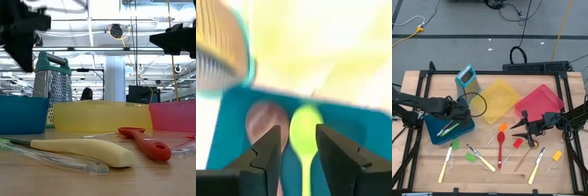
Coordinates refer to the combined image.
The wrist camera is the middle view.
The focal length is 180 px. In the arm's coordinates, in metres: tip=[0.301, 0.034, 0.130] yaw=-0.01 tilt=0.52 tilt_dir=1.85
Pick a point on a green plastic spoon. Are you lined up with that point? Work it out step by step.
Green plastic spoon: pixel (305, 128)
Going straight down, the gripper lands at: (303, 128)
Offset right in the image ≈ 0.001 m
Offset up in the image ≈ 0.000 m
Image right, in the arm's axes = (cos(yaw), sin(yaw)) = (cos(-0.01), sin(-0.01)) = (1.000, -0.010)
Image up, in the arm's axes = (-sin(yaw), cos(yaw)) = (0.010, 1.000)
Move = offset right × image right + offset up × image up = 0.001 × (1.000, -0.010) + 0.000 × (0.010, 1.000) = (0.001, 0.000) m
New position = tip + move = (0.301, 0.034) + (0.001, 0.000) = (0.302, 0.034) m
Distance to move = √(0.001² + 0.000²) = 0.001 m
Lined up (within 0.02 m)? 0.001 < 0.02, so yes
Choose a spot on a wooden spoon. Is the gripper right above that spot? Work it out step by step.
Wooden spoon: pixel (264, 121)
Going straight down, the gripper lands at: (303, 128)
Offset right in the image ≈ -0.052 m
Offset up in the image ≈ 0.009 m
Image right, in the arm's axes = (cos(yaw), sin(yaw)) = (cos(-0.01), sin(-0.01)) = (1.000, -0.010)
Image up, in the arm's axes = (-sin(yaw), cos(yaw)) = (0.010, 1.000)
Move = offset right × image right + offset up × image up = -0.052 × (1.000, -0.010) + 0.009 × (0.010, 1.000) = (-0.052, 0.010) m
New position = tip + move = (0.301, 0.034) + (-0.052, 0.010) = (0.249, 0.044) m
Distance to move = √((-0.052)² + 0.010²) = 0.053 m
Lined up (within 0.02 m)? 0.053 ≥ 0.02, so no
